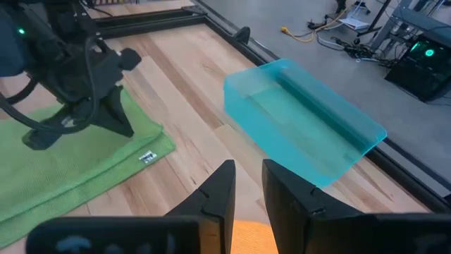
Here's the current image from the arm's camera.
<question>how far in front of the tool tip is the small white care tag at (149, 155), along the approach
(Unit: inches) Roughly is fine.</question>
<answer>Approx. 9 inches.</answer>
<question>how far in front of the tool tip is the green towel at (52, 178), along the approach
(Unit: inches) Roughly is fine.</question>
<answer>Approx. 7 inches.</answer>
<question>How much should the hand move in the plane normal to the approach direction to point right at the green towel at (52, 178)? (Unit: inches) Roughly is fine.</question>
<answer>In the gripper frame, pointing the fingers straight at the green towel at (52, 178) calls for a shift of 10 inches to the left and 5 inches down.</answer>
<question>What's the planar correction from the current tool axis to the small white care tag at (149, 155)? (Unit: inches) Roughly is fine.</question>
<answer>Move the gripper 5 inches to the left and 4 inches down.</answer>
